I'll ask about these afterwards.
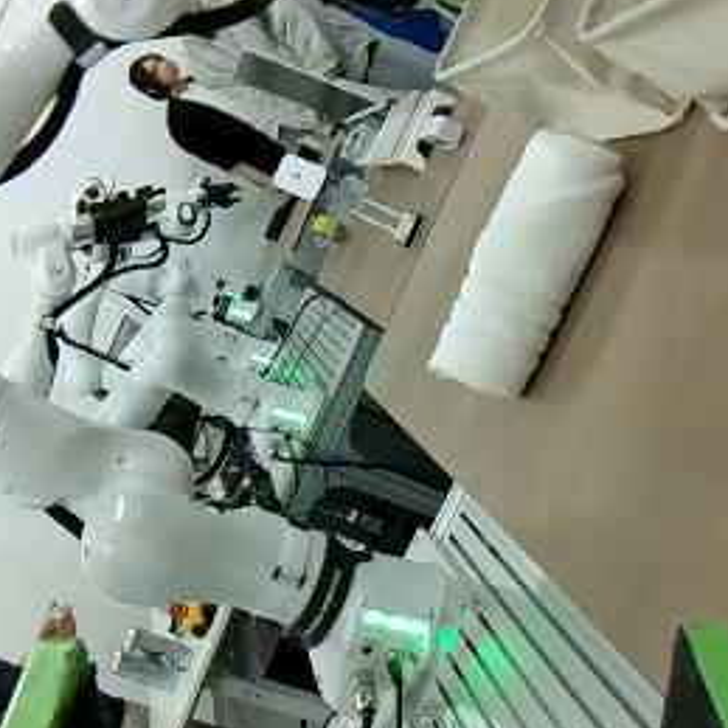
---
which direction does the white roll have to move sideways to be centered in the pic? Left
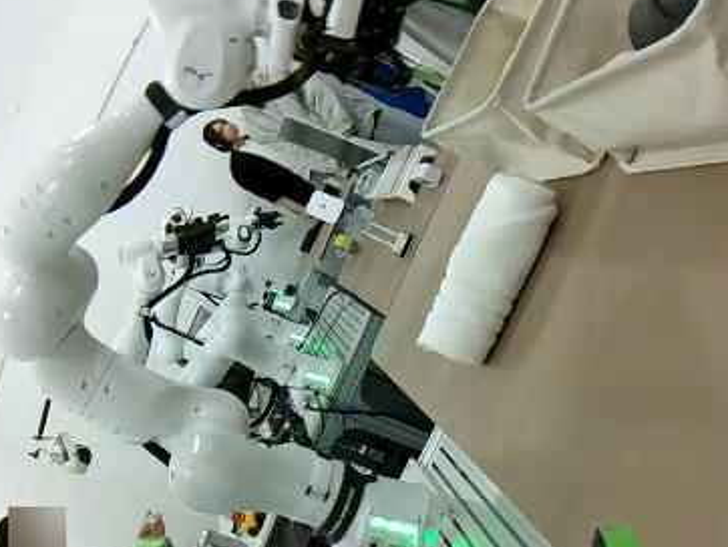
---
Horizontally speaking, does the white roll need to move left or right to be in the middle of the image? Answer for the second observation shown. Left
